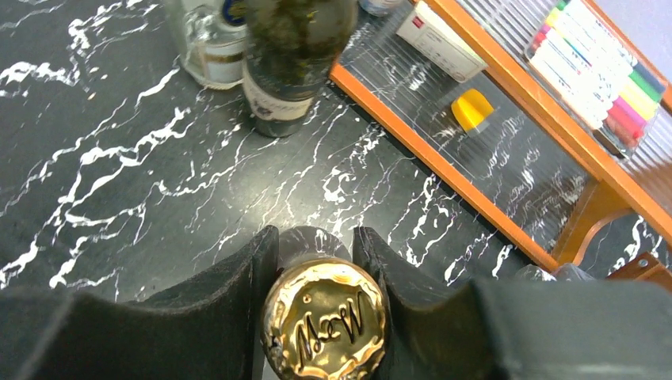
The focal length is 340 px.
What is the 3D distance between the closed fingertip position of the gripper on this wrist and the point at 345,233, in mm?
261

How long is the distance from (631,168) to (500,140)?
168 millimetres

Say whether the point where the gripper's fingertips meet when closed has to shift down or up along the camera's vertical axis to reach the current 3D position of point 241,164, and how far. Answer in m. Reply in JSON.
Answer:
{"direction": "up", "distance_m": 0.050}

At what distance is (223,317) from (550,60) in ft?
1.161

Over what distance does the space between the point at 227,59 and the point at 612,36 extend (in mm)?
374

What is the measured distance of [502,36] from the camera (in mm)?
315

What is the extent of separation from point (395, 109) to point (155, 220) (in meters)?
0.309

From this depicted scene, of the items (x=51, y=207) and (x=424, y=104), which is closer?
(x=51, y=207)

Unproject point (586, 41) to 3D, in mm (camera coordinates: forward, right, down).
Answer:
(324, 238, -145)

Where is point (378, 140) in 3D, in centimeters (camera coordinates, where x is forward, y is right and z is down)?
(43.5, 5.3, -6.7)

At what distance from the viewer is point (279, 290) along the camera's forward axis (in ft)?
0.263

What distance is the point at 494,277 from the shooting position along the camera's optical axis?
0.457 metres

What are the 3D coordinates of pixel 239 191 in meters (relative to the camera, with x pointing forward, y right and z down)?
(0.381, -0.107, -0.002)

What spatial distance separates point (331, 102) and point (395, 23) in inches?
5.57

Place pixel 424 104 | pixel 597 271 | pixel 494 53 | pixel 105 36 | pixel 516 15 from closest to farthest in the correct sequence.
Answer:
1. pixel 494 53
2. pixel 516 15
3. pixel 105 36
4. pixel 424 104
5. pixel 597 271

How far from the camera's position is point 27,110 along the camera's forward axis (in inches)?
13.17

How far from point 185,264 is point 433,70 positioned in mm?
390

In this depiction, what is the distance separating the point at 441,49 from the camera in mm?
419

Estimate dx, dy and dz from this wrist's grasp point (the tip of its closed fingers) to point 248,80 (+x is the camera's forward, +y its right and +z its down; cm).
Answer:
(14.0, -6.7, -11.3)

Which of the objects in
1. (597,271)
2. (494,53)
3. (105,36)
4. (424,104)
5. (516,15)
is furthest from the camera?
(597,271)

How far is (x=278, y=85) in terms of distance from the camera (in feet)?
0.858

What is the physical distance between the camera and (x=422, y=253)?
43.2cm

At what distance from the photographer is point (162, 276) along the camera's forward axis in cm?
34.9

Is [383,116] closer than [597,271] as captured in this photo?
Yes

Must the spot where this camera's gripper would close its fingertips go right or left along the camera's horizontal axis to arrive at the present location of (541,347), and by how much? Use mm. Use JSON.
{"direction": "right", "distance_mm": 26}

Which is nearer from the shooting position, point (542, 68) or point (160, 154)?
point (542, 68)

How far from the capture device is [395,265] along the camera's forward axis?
9.6 centimetres
